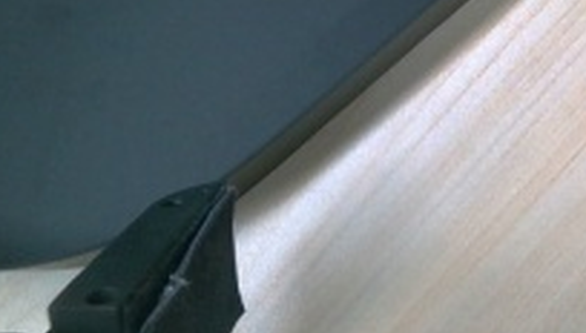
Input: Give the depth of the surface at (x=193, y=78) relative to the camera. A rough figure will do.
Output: 6 inches
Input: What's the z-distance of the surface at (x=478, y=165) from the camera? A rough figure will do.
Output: 6 inches
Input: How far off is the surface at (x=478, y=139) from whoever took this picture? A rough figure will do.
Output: 6 inches
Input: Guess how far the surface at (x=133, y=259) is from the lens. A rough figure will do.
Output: 3 inches
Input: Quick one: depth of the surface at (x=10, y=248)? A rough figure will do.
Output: 6 inches
